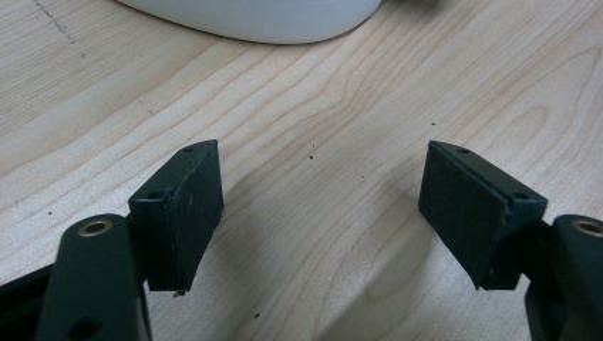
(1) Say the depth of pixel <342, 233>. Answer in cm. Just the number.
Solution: 10.2
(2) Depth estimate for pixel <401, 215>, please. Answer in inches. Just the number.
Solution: 4.1
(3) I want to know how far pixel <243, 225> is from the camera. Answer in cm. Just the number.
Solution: 10.2
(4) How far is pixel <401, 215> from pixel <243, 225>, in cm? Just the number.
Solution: 5.3
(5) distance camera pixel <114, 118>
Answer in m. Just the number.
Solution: 0.119
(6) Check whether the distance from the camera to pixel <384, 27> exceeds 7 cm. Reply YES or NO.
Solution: YES.
